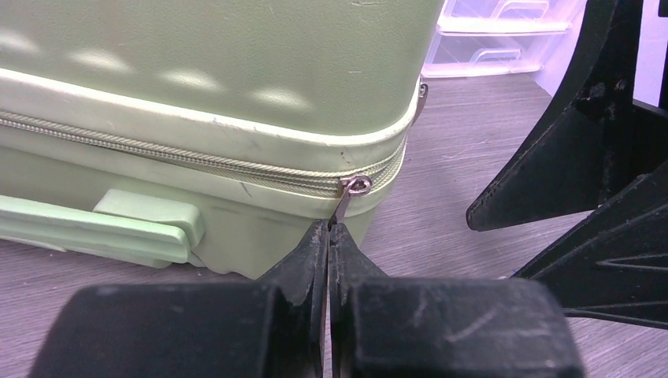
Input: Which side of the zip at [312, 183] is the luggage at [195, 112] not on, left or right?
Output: Right
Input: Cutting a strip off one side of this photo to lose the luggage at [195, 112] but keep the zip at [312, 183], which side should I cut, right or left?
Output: Left
